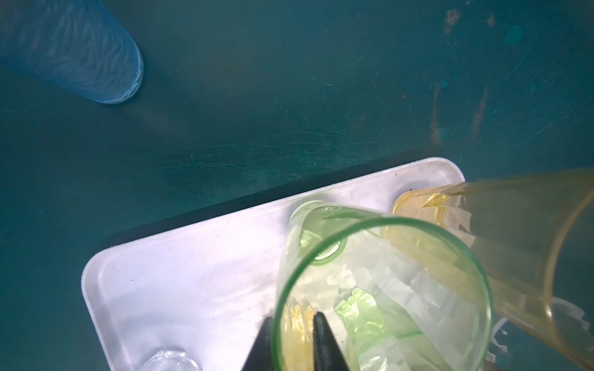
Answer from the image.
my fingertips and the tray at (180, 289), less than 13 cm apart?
No
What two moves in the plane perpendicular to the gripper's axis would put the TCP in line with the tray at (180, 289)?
Left: 11.0 cm and down: 7.6 cm
